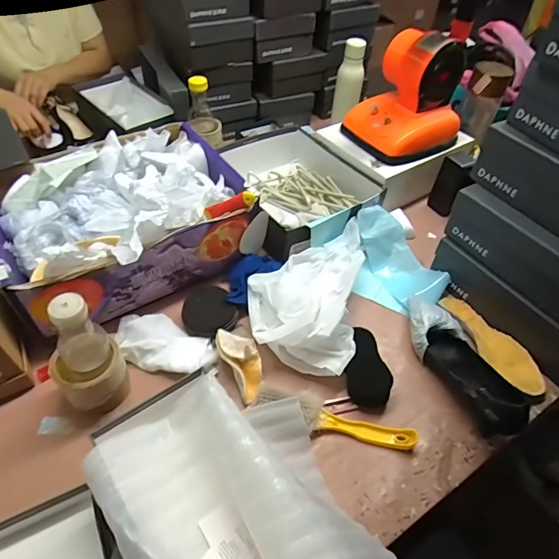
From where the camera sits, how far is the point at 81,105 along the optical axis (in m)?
1.089

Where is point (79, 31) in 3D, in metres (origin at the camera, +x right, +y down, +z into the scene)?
(-0.536, -0.664, 1.092)

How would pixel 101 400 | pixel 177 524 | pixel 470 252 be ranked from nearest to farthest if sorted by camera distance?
pixel 177 524
pixel 101 400
pixel 470 252

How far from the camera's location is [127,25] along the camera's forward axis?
2.323 metres

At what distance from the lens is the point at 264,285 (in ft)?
2.182

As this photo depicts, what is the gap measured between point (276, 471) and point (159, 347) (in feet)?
0.909

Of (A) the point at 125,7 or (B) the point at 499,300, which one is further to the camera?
(A) the point at 125,7

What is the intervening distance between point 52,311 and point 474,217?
627 mm

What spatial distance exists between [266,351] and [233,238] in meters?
0.209

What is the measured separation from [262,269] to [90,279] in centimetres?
27.4

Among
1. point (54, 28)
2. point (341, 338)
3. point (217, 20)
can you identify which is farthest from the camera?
point (54, 28)

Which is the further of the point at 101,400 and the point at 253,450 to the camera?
the point at 101,400

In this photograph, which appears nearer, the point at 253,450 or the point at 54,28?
the point at 253,450

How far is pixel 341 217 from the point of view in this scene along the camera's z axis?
2.562 ft

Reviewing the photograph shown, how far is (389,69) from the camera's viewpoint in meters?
0.865

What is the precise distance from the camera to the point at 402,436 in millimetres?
566

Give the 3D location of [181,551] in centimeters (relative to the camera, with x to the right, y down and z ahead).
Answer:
(-10.1, 27.9, 42.0)

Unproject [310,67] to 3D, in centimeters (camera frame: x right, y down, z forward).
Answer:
(7.9, -54.6, 105.4)

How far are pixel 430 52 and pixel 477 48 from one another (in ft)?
1.403

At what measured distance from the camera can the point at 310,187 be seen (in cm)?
92.9

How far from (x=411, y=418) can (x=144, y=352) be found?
416mm

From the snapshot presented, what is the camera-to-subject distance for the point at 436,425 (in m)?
0.591

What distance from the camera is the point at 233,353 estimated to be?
60.0 cm
